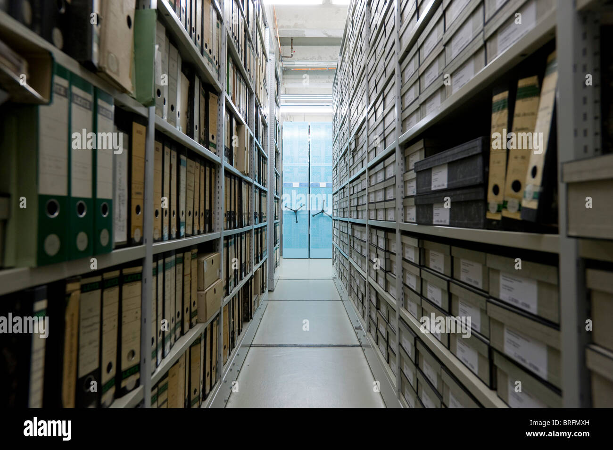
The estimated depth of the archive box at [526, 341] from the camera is 82 cm.
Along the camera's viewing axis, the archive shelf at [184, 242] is 121 cm out.
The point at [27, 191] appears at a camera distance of 64 cm.
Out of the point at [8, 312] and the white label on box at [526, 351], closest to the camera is the point at [8, 312].
